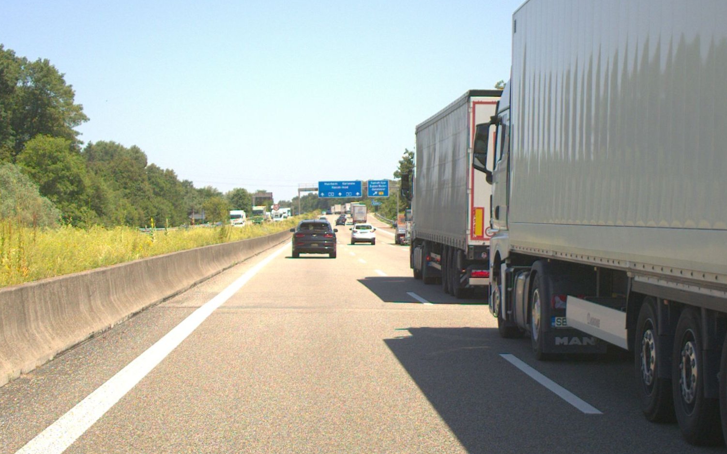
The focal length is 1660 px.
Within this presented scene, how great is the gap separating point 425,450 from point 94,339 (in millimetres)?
9657

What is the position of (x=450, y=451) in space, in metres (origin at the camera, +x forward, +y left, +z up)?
(11.14, -0.59, -1.49)

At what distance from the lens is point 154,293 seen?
2823 cm

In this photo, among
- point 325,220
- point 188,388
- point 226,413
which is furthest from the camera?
point 325,220

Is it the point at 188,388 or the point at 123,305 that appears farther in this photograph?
the point at 123,305

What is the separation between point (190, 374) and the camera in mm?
16280

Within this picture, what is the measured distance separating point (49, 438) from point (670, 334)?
4.54 m

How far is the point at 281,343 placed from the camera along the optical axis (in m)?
20.5

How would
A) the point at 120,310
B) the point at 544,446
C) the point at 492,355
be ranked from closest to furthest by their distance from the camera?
1. the point at 544,446
2. the point at 492,355
3. the point at 120,310

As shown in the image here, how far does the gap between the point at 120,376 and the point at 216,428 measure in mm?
4257

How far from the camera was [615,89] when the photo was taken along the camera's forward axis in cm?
1438

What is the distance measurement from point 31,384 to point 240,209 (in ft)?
157

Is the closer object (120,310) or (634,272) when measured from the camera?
(634,272)

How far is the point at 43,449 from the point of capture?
10982 mm

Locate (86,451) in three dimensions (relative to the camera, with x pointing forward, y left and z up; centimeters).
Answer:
(1090, 183, -147)

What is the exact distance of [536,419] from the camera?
508 inches

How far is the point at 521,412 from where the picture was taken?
530 inches

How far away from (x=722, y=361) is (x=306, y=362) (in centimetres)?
771

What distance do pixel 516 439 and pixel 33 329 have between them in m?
6.86

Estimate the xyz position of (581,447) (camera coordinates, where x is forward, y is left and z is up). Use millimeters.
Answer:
(11349, -1487, -1494)

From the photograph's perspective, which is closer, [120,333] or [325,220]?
[120,333]

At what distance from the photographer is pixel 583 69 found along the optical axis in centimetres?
1618

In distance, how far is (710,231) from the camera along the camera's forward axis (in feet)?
35.3
